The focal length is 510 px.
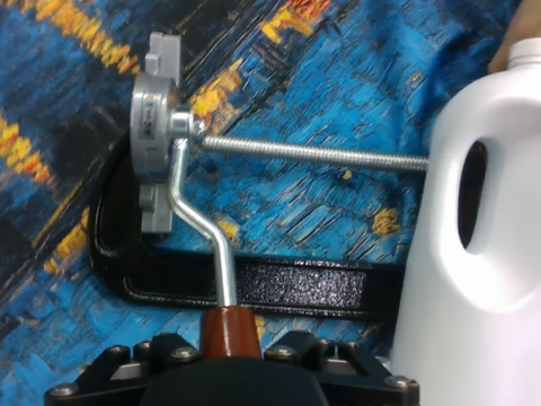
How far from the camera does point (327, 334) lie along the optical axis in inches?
15.54

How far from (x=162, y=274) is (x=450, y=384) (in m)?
0.205

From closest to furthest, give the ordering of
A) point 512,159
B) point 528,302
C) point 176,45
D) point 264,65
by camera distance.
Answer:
point 528,302 < point 512,159 < point 176,45 < point 264,65

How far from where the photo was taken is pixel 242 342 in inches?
9.69

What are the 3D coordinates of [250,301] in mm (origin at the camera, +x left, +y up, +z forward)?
(15, -74, 382)

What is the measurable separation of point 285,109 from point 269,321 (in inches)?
6.61

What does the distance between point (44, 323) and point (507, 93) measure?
13.95 inches

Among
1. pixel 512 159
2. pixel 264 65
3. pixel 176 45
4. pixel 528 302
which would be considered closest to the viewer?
pixel 528 302

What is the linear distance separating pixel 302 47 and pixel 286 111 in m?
0.054

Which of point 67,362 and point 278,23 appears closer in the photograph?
point 67,362

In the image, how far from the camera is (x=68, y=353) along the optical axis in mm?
374

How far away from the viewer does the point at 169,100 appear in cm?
32.0

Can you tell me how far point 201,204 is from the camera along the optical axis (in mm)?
396

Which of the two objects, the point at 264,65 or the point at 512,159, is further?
the point at 264,65

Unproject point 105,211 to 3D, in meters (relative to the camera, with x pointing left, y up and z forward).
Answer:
(0.124, -0.006, 0.375)

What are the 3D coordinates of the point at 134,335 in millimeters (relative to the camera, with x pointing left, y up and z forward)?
(102, -100, 381)

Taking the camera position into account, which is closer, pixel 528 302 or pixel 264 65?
pixel 528 302

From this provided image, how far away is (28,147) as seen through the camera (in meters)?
0.388

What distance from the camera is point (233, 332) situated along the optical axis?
0.248 m

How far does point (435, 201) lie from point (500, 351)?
9.7 centimetres

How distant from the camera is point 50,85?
1.295ft

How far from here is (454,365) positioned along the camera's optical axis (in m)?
0.313

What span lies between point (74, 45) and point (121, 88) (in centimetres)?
5.1
